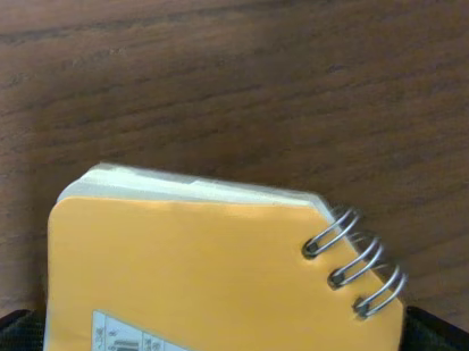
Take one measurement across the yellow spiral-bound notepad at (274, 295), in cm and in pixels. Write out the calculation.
Actual size ≈ 7.7 cm
Edge pixels: (48, 285), (402, 302)
Apparent size = √((402 - 48)² + (302 - 285)²) = 354 px
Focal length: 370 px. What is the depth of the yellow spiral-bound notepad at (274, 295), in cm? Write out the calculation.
Distance = focal length × actual size / apparent size = 370 × 7.7 / 354 = 8.0 cm
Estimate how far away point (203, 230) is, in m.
0.077
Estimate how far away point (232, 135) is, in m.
0.093
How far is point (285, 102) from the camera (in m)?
0.092
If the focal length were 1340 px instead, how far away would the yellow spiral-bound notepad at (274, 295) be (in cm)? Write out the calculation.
Distance = focal length × actual size / apparent size = 1340 × 7.7 / 354 = 29.1 cm
